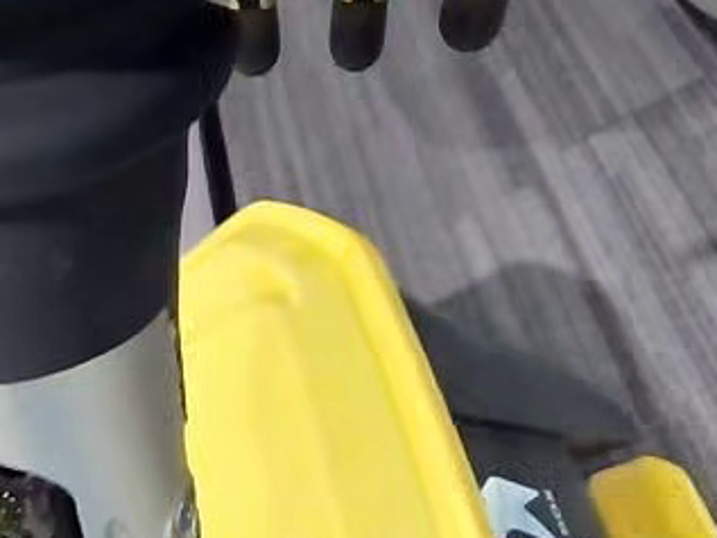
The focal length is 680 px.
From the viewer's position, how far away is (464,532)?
237 mm

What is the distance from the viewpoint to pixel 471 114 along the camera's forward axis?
2.646 feet

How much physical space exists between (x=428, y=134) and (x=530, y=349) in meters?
0.285

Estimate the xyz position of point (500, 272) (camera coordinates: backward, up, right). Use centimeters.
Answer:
(-74.1, -0.1, 14.4)

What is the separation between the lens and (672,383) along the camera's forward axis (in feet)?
2.049

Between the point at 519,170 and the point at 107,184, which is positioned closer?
the point at 107,184

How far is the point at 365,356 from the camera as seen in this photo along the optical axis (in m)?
0.268

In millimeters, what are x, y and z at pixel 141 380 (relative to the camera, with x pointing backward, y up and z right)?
(-62, -10, -20)

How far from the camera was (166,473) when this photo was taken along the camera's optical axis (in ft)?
0.229

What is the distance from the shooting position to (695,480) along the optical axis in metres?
0.598

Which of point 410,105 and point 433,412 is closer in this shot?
point 433,412

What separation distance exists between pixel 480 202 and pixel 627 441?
274 mm

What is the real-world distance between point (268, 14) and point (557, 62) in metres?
0.672

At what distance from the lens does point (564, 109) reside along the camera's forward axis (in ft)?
2.437

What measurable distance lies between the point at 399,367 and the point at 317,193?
2.223 ft

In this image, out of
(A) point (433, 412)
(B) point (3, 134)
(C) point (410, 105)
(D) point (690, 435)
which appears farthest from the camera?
(C) point (410, 105)

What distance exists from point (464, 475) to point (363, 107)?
0.724 m

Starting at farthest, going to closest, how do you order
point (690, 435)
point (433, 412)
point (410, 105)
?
point (410, 105) > point (690, 435) > point (433, 412)

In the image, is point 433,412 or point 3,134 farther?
point 433,412

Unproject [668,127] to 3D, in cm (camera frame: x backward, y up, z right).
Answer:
(-68.0, 13.5, 28.6)

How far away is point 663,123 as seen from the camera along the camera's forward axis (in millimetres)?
682

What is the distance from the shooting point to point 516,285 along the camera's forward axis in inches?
28.61

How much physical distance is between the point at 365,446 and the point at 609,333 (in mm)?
459
